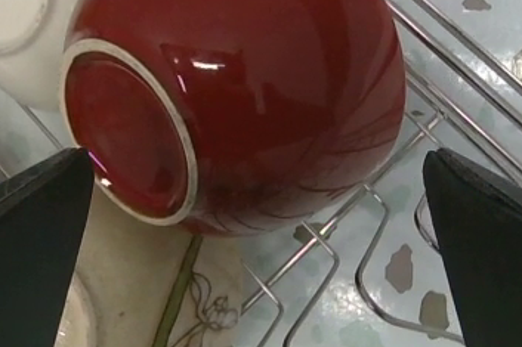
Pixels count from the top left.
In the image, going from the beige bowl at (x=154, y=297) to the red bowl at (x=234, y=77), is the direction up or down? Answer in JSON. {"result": "up"}
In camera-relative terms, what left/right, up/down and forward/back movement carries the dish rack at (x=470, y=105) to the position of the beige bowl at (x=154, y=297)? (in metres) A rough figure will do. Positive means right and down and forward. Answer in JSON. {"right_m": -0.12, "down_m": 0.06, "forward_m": -0.05}
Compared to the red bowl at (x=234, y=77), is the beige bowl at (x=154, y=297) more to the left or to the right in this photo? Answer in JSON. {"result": "left"}
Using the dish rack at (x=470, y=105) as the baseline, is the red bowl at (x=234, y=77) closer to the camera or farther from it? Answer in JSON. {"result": "closer"}
